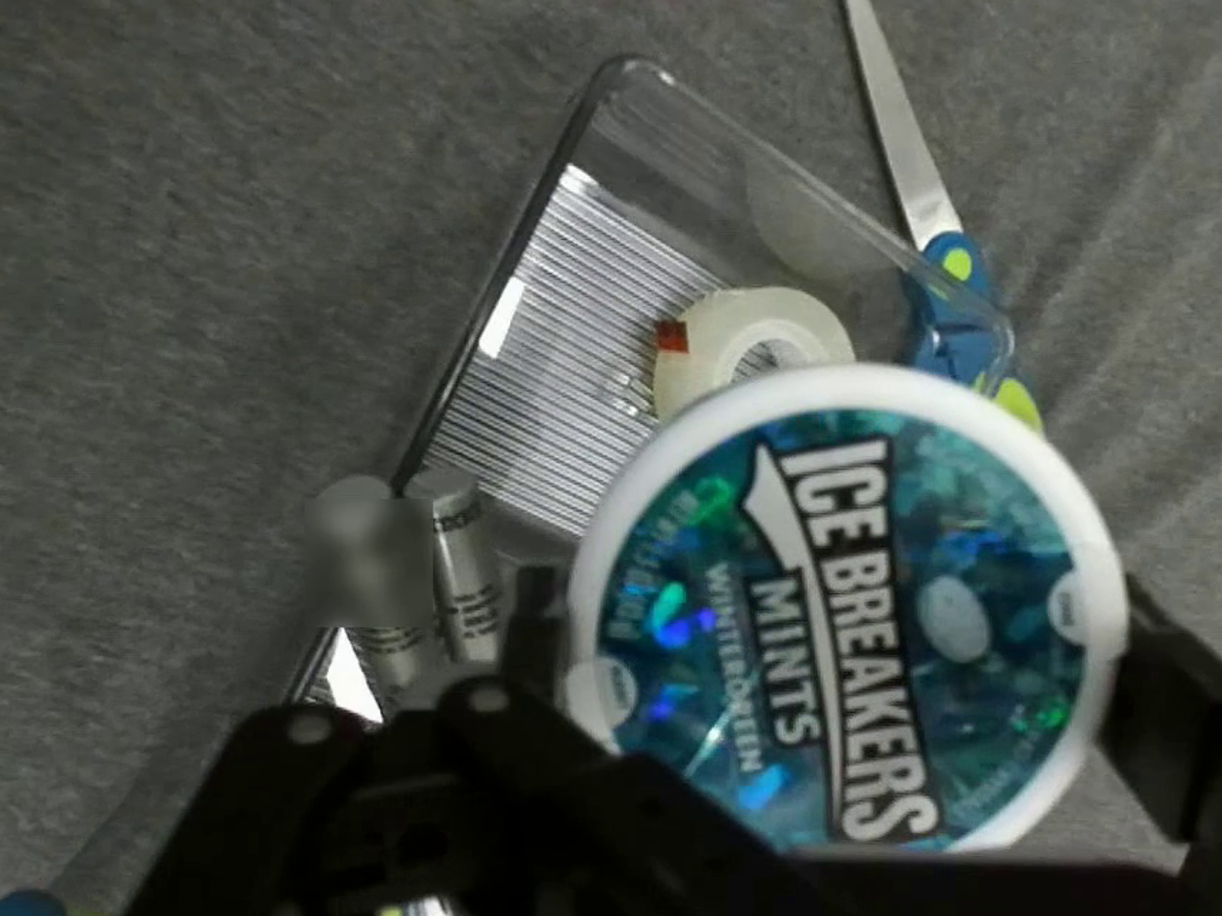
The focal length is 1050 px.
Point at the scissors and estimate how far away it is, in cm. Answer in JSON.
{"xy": [928, 200], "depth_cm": 31.3}
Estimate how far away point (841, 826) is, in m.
0.15
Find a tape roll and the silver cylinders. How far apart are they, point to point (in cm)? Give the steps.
Tape roll: pixel (723, 336), depth ~ 26.8 cm
Silver cylinders: pixel (462, 558), depth ~ 19.9 cm
Gap in the image plane ~ 7.7 cm
Depth gap = 26.8 - 19.9 = 6.9 cm
Distance = sqrt(gap in the image plane**2 + depth gap**2) = sqrt(7.7**2 + 6.9**2) = 10.3 cm
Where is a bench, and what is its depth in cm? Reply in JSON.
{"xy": [80, 343], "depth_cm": 23.4}
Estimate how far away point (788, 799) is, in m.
0.15
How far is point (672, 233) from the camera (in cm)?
28.4
